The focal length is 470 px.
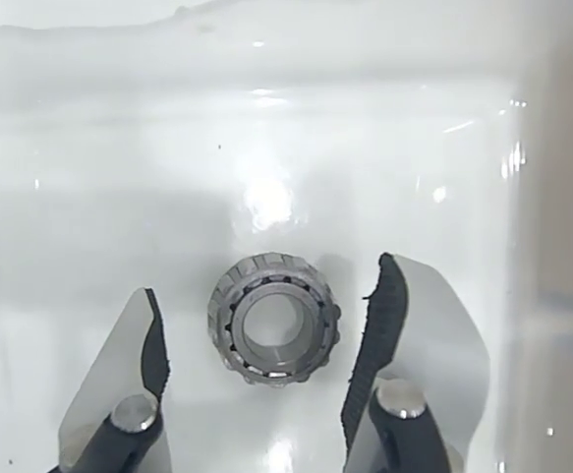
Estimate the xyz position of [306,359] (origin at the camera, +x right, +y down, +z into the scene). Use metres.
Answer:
(0.005, 0.035, 0.131)

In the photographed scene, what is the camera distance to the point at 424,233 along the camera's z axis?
0.485 feet

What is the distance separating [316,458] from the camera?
148mm

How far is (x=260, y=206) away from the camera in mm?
142

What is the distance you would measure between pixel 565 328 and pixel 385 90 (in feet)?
0.282

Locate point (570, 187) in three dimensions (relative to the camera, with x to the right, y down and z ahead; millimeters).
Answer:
(78, -13, 135)

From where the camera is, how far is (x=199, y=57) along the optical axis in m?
0.128

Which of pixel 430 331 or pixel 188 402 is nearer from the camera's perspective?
pixel 430 331

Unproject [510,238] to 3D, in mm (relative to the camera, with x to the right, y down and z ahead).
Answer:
(69, 1, 150)

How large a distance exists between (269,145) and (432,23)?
0.052 meters

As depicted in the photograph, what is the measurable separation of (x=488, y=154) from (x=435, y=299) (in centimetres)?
6.5

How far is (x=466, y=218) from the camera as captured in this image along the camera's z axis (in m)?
0.149

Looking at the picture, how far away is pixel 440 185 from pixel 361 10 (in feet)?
0.199

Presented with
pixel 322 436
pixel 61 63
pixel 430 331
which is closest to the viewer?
pixel 430 331

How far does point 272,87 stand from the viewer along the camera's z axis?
0.141 m

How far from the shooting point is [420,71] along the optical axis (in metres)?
0.144

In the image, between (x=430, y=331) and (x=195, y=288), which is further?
(x=195, y=288)

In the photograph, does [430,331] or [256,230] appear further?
[256,230]

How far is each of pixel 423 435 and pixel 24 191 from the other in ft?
0.409

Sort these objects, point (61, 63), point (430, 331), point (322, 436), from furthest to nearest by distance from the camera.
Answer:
point (322, 436) → point (61, 63) → point (430, 331)

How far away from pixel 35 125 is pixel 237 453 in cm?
11.7

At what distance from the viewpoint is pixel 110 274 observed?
0.138 m

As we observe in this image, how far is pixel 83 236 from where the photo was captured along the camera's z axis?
0.450 feet
